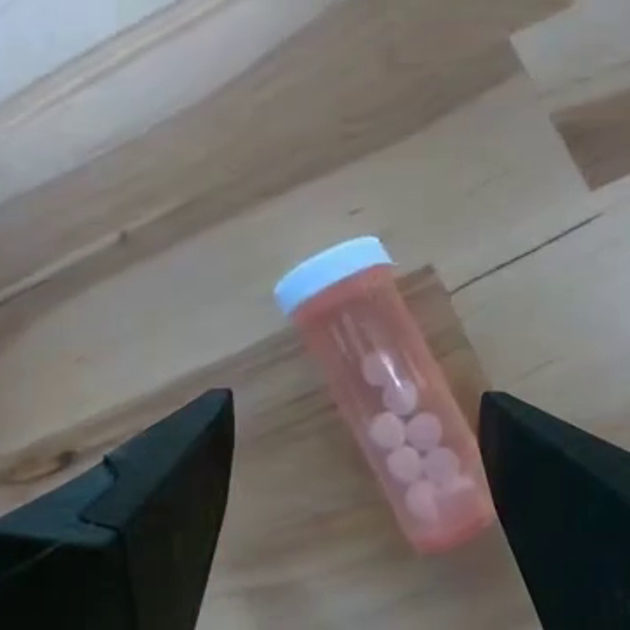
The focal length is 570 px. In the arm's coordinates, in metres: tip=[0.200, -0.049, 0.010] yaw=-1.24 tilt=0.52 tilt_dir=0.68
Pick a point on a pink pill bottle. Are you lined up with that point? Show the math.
Pink pill bottle: at (385, 420)
Going straight down, the gripper lands at: (374, 416)
Error right in the picture ≈ 0.002 m
Error up in the picture ≈ -0.001 m
Picture right, in the arm's axes = (cos(yaw), sin(yaw)) = (cos(-1.24), sin(-1.24)) = (0.325, -0.946)
Picture up, in the arm's axes = (-sin(yaw), cos(yaw)) = (0.946, 0.325)
Move = error right × picture right + error up × picture up = 0.002 × (0.325, -0.946) + (-0.001) × (0.946, 0.325) = (0.000, -0.002) m
Goal = tip + move = (0.200, -0.049) + (0.000, -0.002) = (0.200, -0.051) m
Length of the move = √(0.000² + (-0.002)²) = 0.002 m
Lined up (within 0.02 m)? 0.002 < 0.02, so yes
